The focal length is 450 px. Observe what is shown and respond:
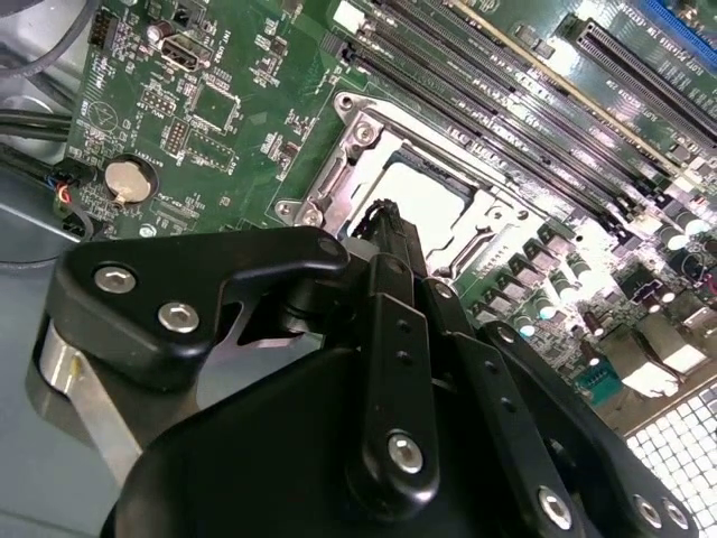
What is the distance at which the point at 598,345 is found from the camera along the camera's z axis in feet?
0.81

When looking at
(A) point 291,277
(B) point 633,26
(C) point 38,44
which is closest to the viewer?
(A) point 291,277

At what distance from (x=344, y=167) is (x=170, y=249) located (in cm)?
11.4

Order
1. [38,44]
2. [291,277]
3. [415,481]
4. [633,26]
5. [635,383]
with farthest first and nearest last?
[635,383] → [38,44] → [633,26] → [291,277] → [415,481]

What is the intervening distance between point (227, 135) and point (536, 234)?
14.8 centimetres

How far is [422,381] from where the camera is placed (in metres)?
0.08

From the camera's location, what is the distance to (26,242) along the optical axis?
0.648ft

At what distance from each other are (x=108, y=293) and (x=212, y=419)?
2.7cm

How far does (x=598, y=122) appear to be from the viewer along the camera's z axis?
17.9cm

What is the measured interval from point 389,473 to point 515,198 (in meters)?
0.17

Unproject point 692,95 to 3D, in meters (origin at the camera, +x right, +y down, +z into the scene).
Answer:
(0.133, -0.067, 0.174)

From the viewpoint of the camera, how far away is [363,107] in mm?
179

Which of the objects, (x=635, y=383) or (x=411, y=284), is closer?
(x=411, y=284)

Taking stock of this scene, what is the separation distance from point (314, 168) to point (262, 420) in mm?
145

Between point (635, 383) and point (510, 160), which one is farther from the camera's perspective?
point (635, 383)

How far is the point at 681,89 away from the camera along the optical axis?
17.3 centimetres

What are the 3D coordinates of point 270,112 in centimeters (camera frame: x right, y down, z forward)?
(-3.6, -6.3, 18.4)

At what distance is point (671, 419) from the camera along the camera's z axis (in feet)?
0.72

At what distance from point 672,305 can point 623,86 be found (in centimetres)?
12.1

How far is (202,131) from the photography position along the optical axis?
0.621 ft

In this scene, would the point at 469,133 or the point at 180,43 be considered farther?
the point at 469,133

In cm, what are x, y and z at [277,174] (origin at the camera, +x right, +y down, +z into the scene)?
(-3.6, -4.1, 19.9)

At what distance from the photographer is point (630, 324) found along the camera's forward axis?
239mm
